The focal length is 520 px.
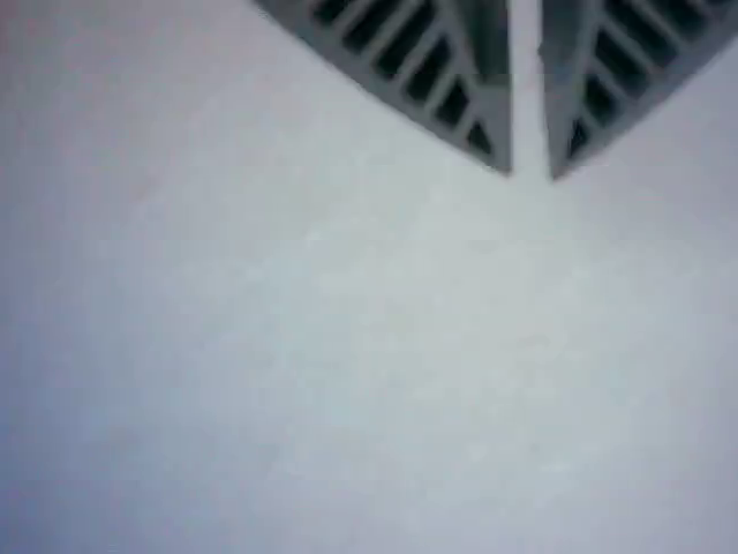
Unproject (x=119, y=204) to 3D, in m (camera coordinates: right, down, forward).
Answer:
(-0.091, -0.026, 0.192)

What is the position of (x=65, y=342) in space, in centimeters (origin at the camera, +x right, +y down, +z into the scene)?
(-10.2, 2.2, 17.5)

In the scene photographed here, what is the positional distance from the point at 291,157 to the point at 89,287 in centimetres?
8.4

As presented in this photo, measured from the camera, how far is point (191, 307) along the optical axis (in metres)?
0.177

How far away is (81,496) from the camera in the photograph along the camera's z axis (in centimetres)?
15.9

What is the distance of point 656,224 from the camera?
0.588 ft

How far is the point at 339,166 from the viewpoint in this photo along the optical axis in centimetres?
19.3

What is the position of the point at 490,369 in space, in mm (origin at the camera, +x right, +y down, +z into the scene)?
(39, 29, 166)

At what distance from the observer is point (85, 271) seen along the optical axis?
0.183m

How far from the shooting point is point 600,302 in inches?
6.75

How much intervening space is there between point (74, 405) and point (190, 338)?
0.136 ft

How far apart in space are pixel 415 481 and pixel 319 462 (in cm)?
2.9

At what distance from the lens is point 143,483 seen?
6.27 inches

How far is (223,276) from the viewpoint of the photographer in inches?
7.11

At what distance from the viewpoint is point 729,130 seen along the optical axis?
189 mm

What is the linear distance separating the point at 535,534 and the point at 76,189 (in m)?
0.194

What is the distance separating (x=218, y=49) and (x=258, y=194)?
0.069m

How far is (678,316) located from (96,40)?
0.244 m
